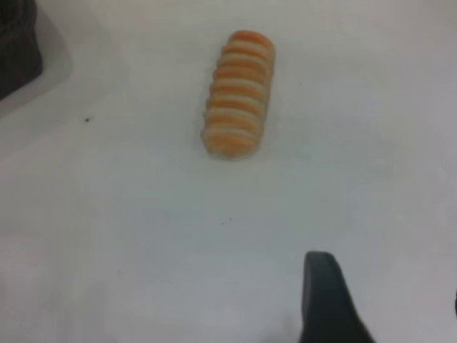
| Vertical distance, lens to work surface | 430 mm |
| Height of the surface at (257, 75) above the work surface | 44 mm |
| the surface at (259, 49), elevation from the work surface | 46 mm |
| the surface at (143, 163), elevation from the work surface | 0 mm |
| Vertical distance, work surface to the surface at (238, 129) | 43 mm |
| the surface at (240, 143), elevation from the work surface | 38 mm |
